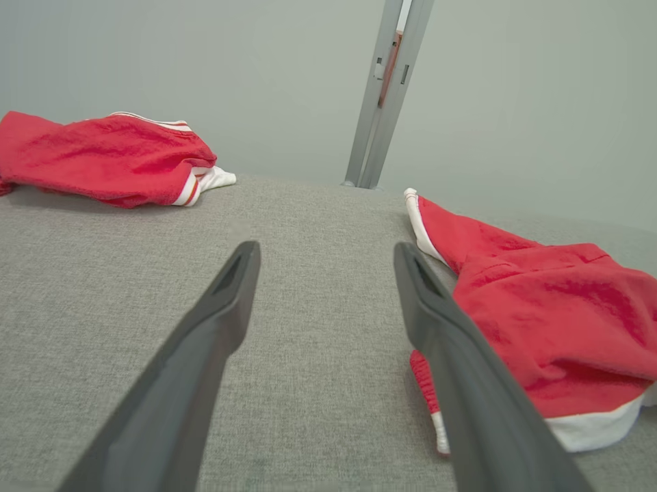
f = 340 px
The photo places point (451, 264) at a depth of thirty centimetres.
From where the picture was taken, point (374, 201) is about forty-two centimetres away.
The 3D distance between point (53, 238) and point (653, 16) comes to one hundred two centimetres.
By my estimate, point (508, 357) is eighteen centimetres from the camera.
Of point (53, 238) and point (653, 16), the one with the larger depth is point (653, 16).
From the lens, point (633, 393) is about twenty centimetres away.
